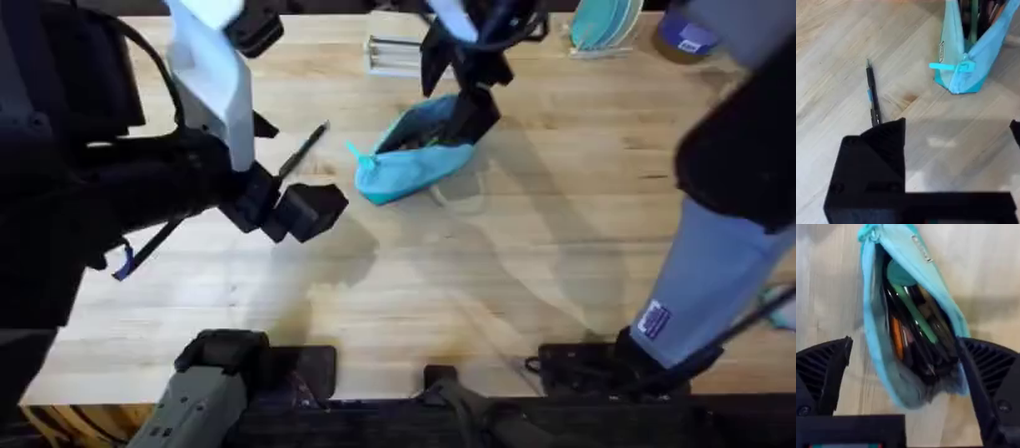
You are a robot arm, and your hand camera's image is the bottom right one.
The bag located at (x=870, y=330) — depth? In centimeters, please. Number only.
24.1
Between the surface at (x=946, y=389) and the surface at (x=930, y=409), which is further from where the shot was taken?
surface at (x=930, y=409)
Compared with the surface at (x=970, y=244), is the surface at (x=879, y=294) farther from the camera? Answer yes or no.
No.
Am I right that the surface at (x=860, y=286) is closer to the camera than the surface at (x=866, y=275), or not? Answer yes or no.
No.
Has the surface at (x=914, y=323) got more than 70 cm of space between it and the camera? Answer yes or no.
No.
